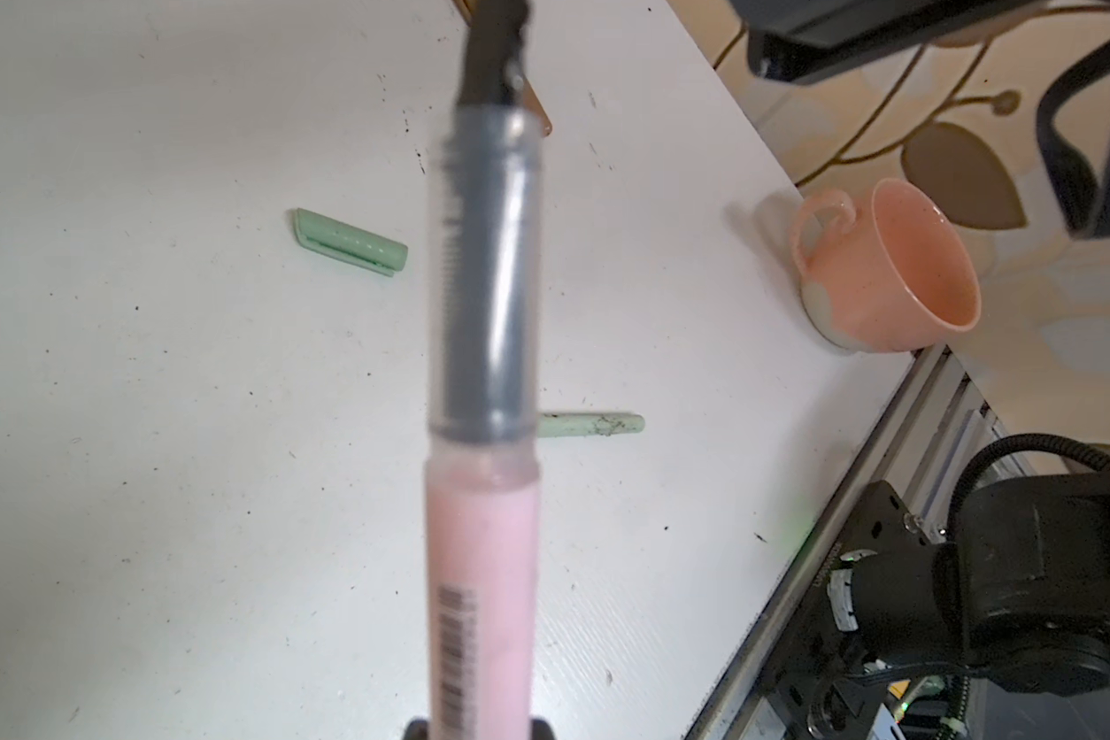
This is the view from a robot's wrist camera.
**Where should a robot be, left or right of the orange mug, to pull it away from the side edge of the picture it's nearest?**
left

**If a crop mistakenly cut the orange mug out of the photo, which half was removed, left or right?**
right

